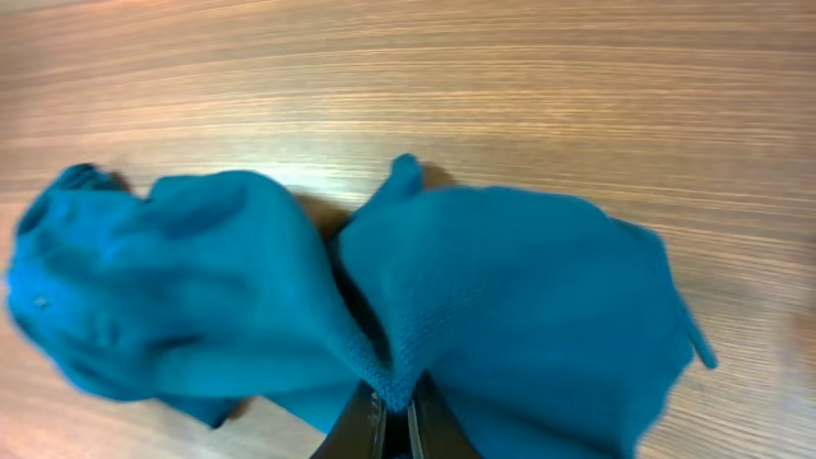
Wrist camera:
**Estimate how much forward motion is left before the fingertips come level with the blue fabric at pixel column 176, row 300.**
20.1cm or so.

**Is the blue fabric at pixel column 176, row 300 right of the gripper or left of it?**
That's left.

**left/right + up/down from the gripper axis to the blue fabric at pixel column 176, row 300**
The gripper should go 18.2cm left and 11.7cm down.

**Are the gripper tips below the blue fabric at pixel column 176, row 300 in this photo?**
Yes.

